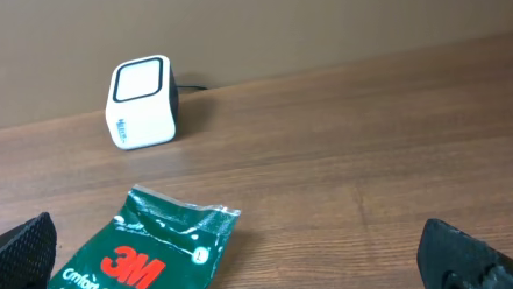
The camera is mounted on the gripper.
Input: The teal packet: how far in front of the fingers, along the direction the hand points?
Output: 5.9 in
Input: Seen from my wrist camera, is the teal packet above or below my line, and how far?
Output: 7.2 in down
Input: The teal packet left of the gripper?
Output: Yes
